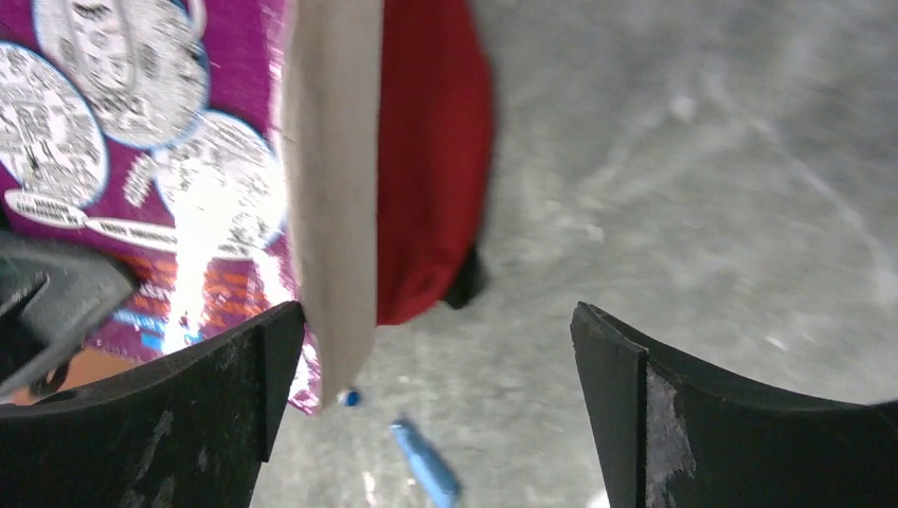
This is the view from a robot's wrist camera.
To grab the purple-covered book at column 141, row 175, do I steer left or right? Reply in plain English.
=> In this image, the purple-covered book at column 141, row 175 sits on the gripper's left.
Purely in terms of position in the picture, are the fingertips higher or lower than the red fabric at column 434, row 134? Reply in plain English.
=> The fingertips are lower in the picture.
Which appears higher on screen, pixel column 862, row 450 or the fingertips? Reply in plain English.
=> The fingertips are higher in the photo.
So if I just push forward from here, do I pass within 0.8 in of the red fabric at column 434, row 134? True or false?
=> false
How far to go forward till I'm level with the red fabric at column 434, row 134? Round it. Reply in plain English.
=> For the fingertips to be even with the red fabric at column 434, row 134, the arm must advance 16 cm.
